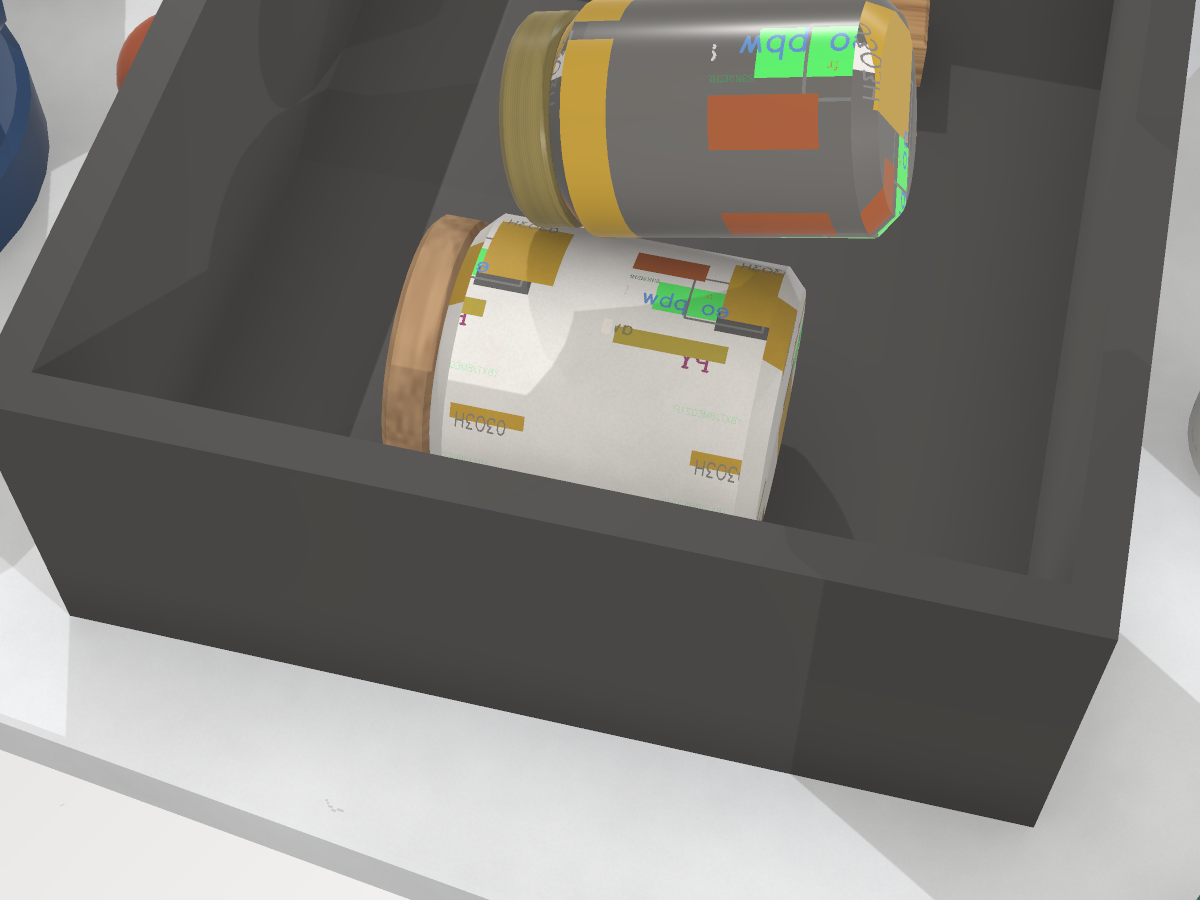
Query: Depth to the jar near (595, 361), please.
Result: 586 millimetres
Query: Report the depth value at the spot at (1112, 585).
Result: 509 millimetres
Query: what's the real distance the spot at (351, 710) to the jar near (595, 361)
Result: 133 millimetres
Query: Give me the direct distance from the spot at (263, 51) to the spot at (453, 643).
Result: 216 millimetres
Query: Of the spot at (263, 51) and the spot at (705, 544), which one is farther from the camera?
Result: The spot at (263, 51)
